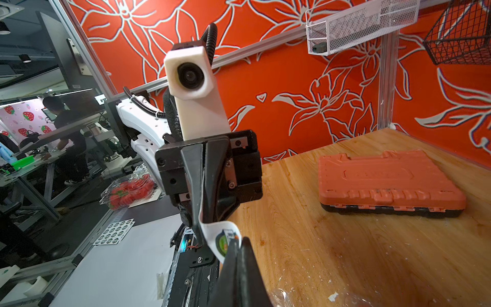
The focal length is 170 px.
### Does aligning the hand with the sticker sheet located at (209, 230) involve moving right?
Nope

